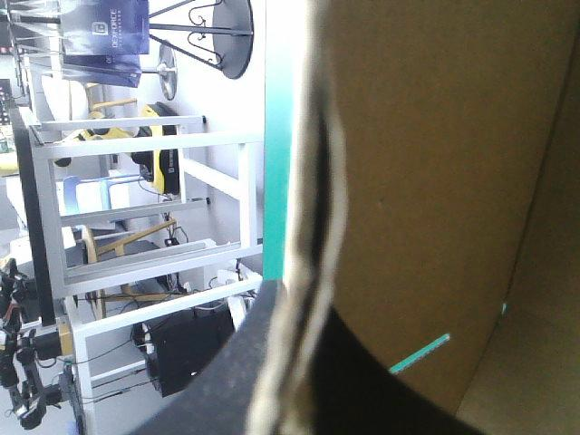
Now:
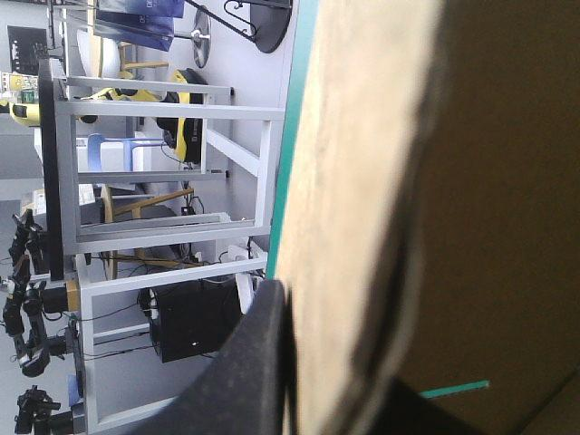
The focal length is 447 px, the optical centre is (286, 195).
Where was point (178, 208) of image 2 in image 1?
[162, 241]
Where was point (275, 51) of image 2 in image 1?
[243, 76]
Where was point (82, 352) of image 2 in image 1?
[80, 397]
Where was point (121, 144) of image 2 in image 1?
[98, 184]
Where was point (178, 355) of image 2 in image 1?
[177, 387]
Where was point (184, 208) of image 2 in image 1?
[167, 240]
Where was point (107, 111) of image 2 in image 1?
[80, 152]
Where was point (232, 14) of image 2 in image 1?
[196, 46]
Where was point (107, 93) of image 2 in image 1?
[79, 135]
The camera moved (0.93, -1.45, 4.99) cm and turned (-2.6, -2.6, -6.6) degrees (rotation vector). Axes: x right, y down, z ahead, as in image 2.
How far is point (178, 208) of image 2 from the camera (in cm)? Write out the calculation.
In image 1: (162, 241)
Lens distortion: small
With the camera's turn undone = (162, 241) rotated by (2.6, 2.6, 6.6) degrees = (181, 207)
Disparity in x = 181 − 178 = 3 px, too small to triangulate
Depth by eye ≈ 390.3 cm
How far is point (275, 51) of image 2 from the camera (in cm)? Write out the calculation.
In image 1: (243, 76)
Lens distortion: small
With the camera's turn undone = (243, 76) rotated by (2.6, 2.6, 6.6) degrees = (278, 51)
Disparity in x = 278 − 275 = 3 px, too small to triangulate
Depth by eye ≈ 249.6 cm
